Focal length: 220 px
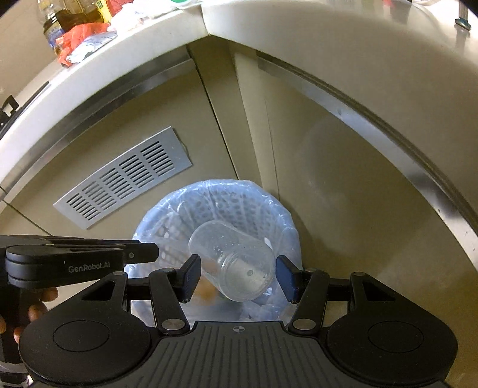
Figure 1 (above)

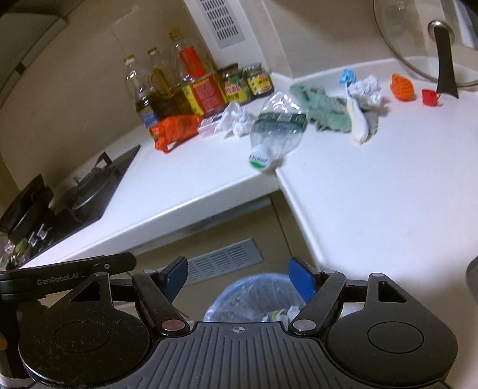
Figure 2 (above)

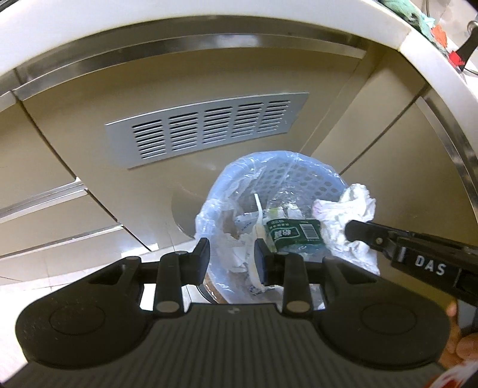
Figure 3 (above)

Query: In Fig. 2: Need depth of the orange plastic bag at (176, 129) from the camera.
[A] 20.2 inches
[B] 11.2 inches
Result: [A]
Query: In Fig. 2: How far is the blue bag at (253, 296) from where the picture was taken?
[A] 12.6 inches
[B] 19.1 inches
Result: [B]
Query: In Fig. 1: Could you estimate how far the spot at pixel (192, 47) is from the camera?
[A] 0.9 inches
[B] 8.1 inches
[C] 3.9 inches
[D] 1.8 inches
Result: [B]
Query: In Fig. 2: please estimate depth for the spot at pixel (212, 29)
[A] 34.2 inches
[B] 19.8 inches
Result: [B]
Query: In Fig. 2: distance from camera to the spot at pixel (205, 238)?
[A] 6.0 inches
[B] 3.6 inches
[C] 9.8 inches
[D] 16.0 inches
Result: [D]
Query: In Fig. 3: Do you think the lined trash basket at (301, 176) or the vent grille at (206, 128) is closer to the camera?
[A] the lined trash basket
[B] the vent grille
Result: [B]
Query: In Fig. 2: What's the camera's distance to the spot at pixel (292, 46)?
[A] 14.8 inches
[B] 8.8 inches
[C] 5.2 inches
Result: [A]
